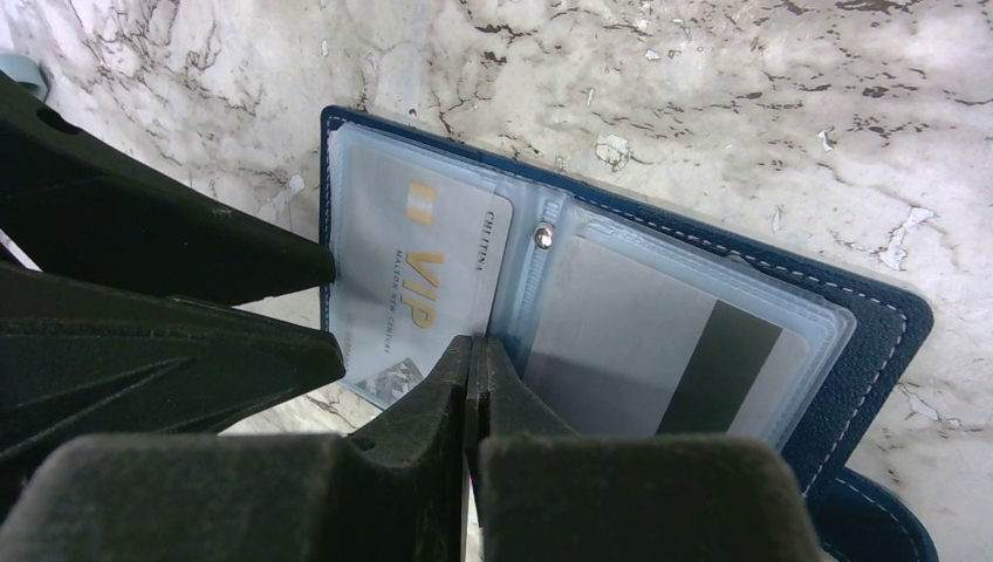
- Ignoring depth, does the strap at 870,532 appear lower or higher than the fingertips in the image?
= lower
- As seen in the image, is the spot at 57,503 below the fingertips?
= yes
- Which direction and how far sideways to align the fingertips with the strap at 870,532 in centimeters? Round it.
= 8 to the right
